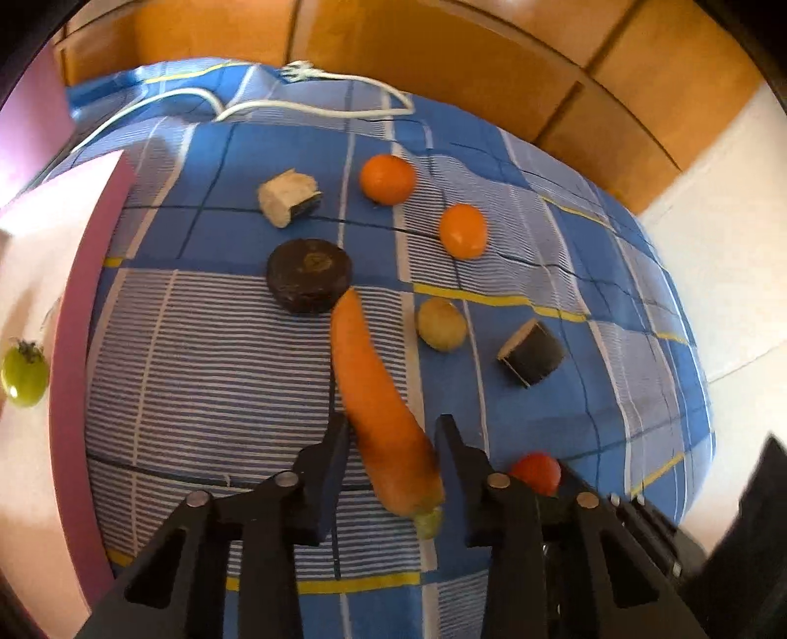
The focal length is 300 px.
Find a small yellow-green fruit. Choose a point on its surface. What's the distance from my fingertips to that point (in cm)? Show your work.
Where the fingertips would meet: pixel (390, 421), depth ~ 13.1 cm
Small yellow-green fruit: pixel (441, 322), depth ~ 15.2 cm
Forward = object depth - fingertip depth = 15.2 - 13.1 = 2.1 cm
Right of the fingertips ~ 2.6 cm
Down from the fingertips ~ -4.5 cm
Total distance = sqrt(forward**2 + right**2 + down**2) = sqrt(2.1**2 + 2.6**2 + (-4.5)**2) = 5.6 cm
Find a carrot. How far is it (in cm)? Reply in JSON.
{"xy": [397, 453], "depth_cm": 11.1}
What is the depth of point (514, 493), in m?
0.07
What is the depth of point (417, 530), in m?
0.12
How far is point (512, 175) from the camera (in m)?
0.28
